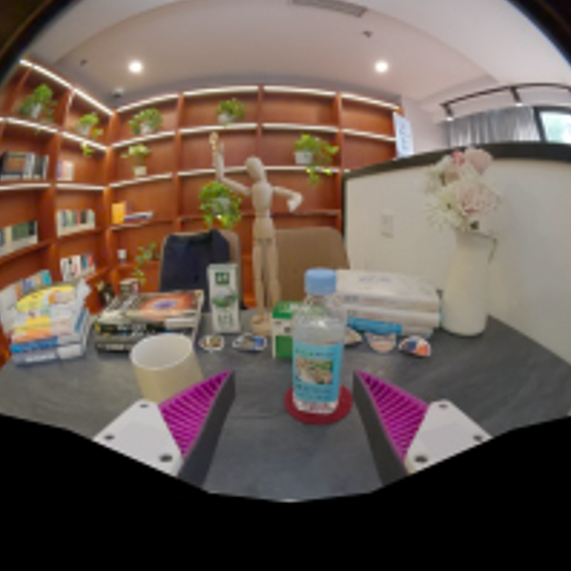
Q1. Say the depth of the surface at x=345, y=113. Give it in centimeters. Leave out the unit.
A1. 221.6

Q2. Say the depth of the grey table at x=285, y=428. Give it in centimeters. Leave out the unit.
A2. 25.5

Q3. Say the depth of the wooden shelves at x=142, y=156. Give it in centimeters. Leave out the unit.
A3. 198.4

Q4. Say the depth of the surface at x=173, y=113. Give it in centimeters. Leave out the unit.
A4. 194.0

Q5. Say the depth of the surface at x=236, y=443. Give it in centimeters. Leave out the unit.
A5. 23.2

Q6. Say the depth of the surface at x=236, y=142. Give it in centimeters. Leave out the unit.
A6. 216.1

